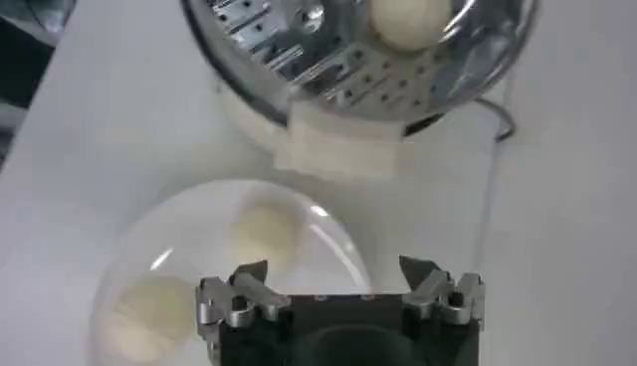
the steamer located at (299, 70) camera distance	28.4 centimeters
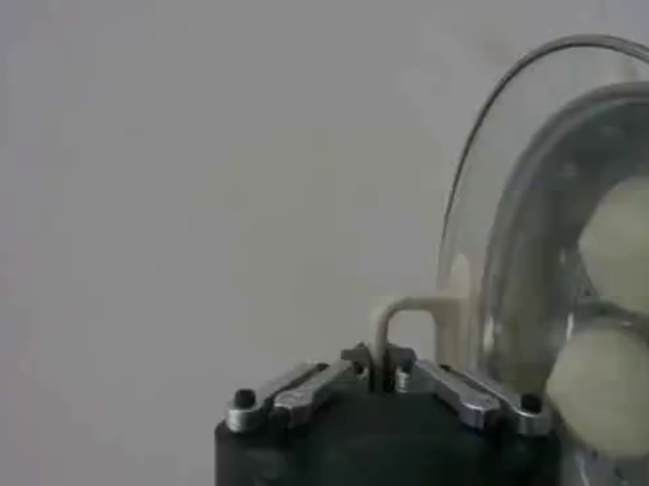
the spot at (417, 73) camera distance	53.3 centimeters
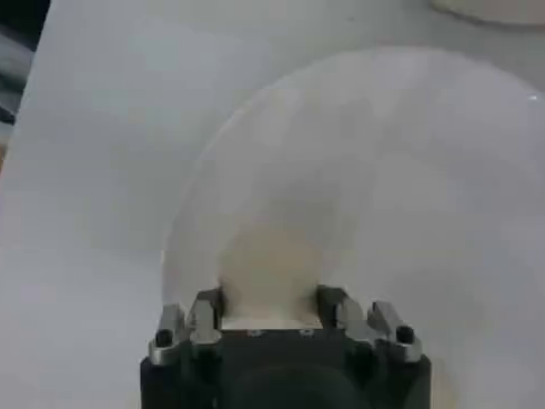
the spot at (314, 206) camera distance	25.3 centimeters
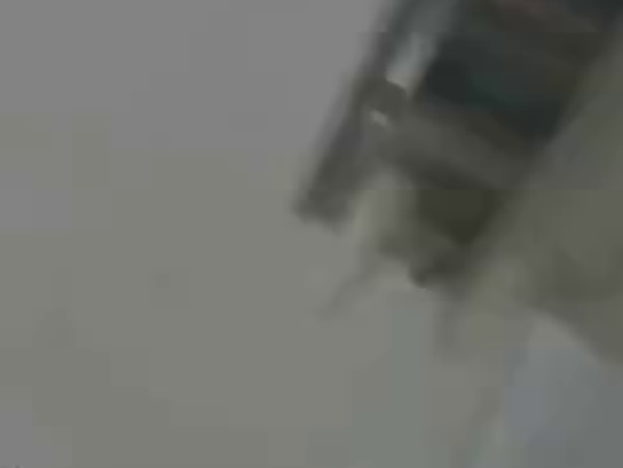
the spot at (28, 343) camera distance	64.3 centimeters
